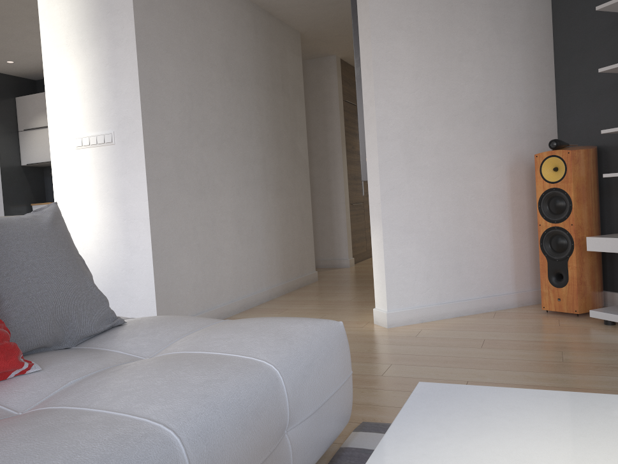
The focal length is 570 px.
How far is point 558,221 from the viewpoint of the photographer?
3464 millimetres

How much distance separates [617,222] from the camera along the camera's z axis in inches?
141

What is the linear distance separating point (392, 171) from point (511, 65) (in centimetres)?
117

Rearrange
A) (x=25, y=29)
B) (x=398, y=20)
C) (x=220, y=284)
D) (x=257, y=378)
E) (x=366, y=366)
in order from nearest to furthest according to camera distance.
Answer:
(x=257, y=378), (x=366, y=366), (x=398, y=20), (x=220, y=284), (x=25, y=29)

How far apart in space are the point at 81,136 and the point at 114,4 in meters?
0.82

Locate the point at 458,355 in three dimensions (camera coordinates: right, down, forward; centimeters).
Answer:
(74, 61, 280)

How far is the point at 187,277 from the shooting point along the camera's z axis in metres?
3.71

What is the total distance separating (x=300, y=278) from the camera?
211 inches

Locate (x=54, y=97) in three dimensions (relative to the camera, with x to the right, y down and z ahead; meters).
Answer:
(-1.63, -0.86, 3.59)

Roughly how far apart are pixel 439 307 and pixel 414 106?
4.17 ft

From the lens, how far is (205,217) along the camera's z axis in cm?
393

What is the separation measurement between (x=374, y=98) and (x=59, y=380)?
8.49 feet

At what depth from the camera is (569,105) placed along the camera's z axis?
12.6ft

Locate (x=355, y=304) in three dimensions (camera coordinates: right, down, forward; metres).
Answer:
(0.35, 0.55, 4.31)

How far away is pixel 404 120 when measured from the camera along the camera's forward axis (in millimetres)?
3495

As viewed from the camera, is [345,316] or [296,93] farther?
[296,93]

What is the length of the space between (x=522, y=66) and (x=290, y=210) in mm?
2336

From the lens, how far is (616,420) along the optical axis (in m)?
0.84

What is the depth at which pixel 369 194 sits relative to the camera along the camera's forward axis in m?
3.57

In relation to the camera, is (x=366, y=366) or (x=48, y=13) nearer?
(x=366, y=366)

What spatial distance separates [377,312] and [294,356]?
2123 mm

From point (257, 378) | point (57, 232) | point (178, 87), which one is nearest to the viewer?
point (257, 378)

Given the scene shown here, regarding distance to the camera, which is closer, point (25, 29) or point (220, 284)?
point (220, 284)
